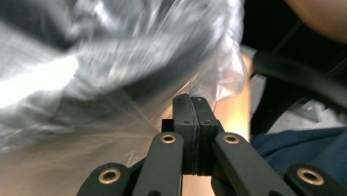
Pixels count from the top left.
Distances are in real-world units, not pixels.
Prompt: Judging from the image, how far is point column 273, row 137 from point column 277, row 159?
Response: 67 mm

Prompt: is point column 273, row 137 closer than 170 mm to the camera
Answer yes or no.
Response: no

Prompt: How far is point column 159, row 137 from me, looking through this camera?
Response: 72 mm

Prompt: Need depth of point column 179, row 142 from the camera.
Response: 70 mm

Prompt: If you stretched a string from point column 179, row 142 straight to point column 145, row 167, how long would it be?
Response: 17 mm

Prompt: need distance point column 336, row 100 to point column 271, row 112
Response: 140 mm

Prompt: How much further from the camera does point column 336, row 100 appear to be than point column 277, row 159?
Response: 73 mm

